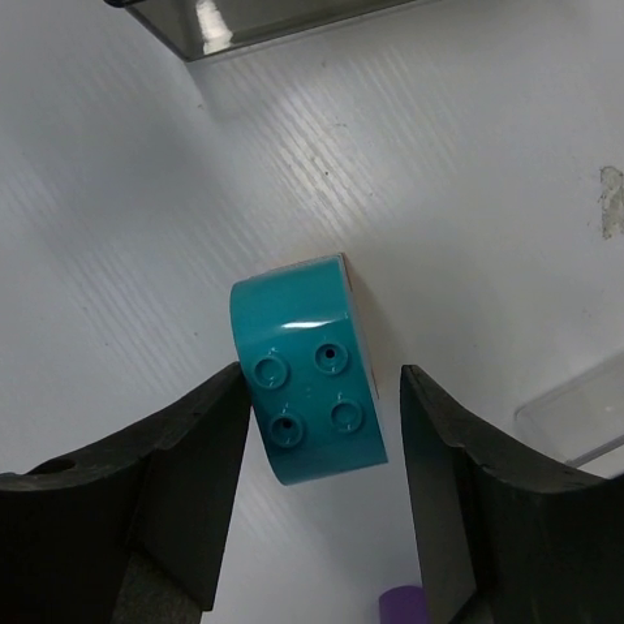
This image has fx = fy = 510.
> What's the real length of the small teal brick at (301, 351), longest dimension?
5.9cm.
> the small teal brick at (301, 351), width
3.1cm.
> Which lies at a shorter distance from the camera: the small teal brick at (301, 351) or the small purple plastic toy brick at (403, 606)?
The small teal brick.
